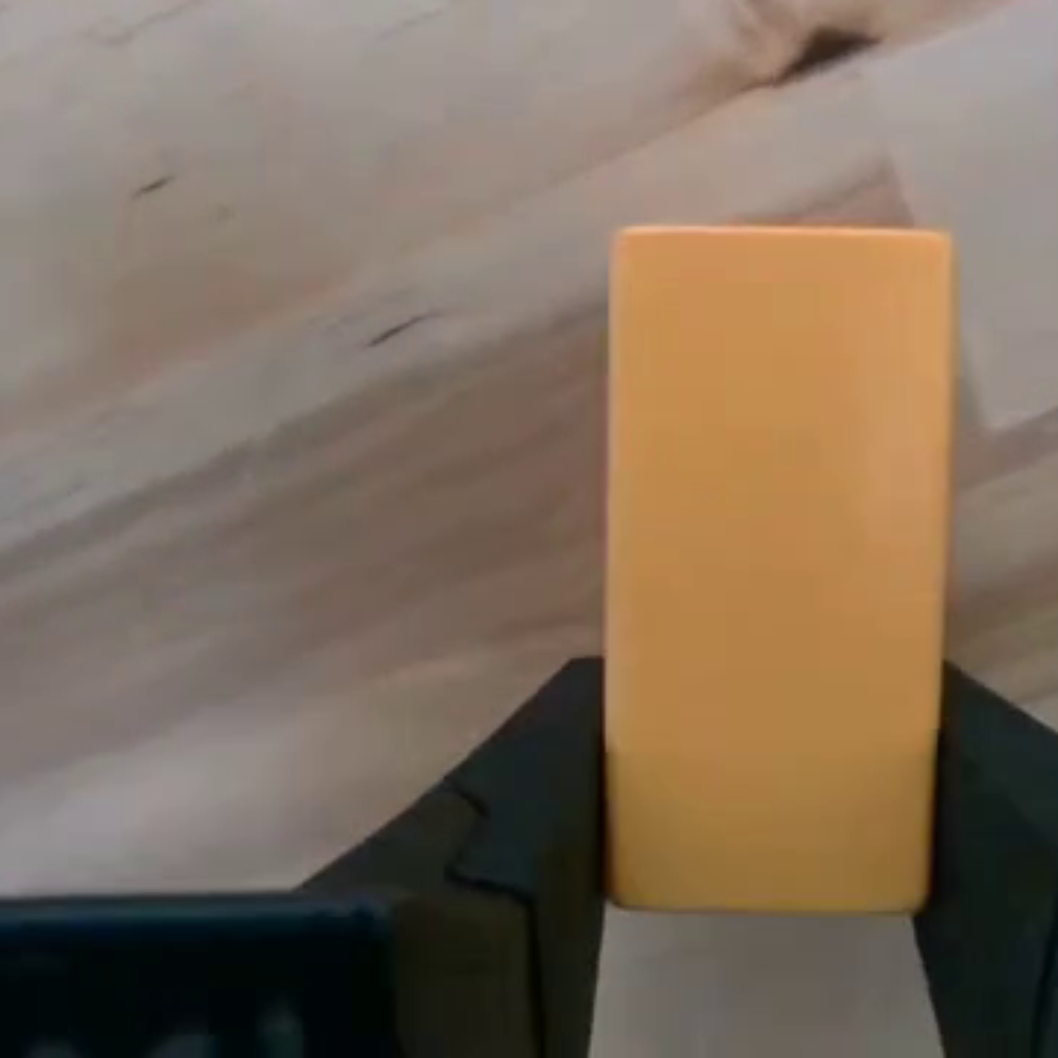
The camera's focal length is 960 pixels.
**The orange-tan block located at (780, 321) less wide than 0.05 meters?**
Yes

**What does the orange-tan block located at (780, 321) measure lengthwise? [metres] A rough figure will do.**
0.06

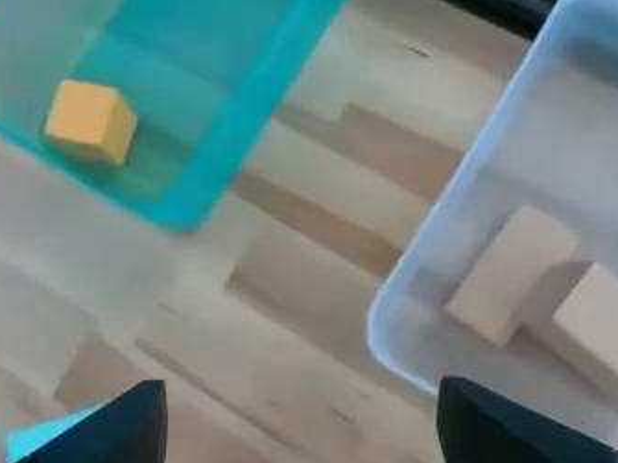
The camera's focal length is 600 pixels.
**The tan block located at (534, 244) less wide than 0.05 meters?**
Yes

**What does the tan block located at (534, 244) measure lengthwise? [metres] A rough figure will do.**
0.06

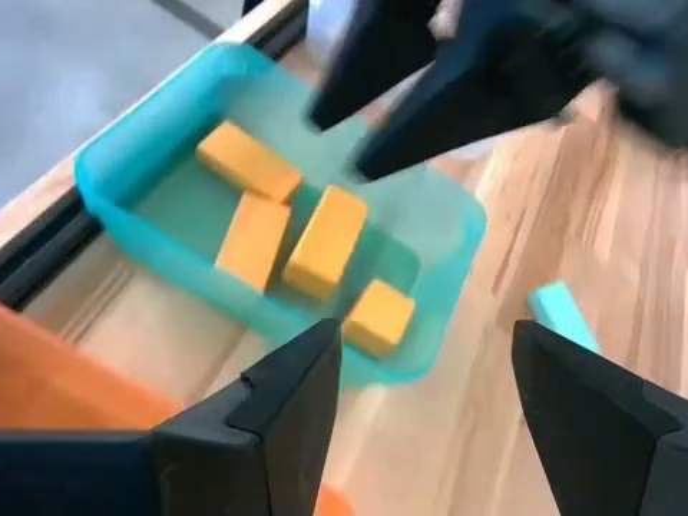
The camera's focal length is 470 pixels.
**The block located at (241, 159) less wide than 0.05 meters?**
Yes

**What does the block located at (241, 159) measure lengthwise? [metres] A rough figure will do.**
0.06

